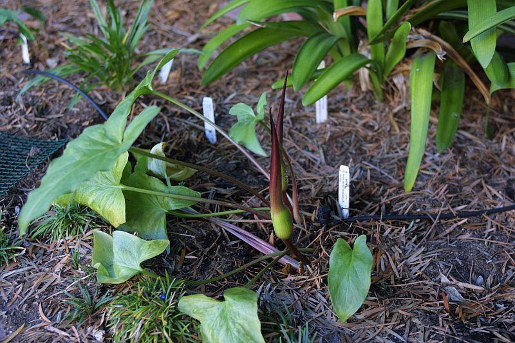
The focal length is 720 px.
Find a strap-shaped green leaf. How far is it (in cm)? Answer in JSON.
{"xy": [418, 113], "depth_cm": 115.7}
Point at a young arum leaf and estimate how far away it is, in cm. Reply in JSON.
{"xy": [91, 151], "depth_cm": 88.7}
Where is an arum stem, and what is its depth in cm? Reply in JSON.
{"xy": [192, 199], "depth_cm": 105.6}
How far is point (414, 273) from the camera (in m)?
1.07
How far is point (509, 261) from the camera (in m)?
1.09
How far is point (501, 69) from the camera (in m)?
1.12
